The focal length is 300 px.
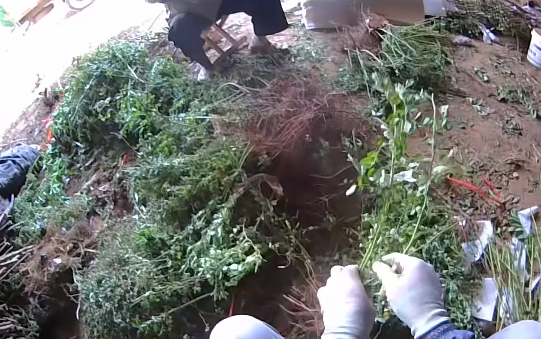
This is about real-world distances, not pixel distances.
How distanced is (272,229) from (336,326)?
0.478 meters

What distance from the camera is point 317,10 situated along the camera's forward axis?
176.4cm

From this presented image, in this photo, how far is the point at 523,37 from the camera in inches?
67.89

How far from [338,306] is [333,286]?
0.045 meters

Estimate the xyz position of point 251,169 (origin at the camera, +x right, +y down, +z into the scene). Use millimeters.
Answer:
(-61, -1, 974)

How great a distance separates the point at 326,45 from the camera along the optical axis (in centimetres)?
183.0

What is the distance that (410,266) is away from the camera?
1.283 ft

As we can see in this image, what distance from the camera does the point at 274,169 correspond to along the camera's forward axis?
98.3 cm

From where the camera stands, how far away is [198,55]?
1.566 m

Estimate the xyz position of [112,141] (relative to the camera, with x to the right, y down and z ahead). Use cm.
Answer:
(-89.2, -18.6, 152.9)

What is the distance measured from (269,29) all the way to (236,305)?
1548 mm

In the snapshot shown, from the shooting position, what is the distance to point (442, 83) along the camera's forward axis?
1.452 meters

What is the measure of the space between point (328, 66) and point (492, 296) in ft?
4.821

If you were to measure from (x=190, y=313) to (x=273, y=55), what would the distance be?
1486 mm

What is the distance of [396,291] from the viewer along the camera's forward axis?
37.7 cm

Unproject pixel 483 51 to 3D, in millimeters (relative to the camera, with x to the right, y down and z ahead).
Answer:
(1559, -1002, 1768)

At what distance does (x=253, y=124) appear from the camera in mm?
959

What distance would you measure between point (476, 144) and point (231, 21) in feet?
6.906
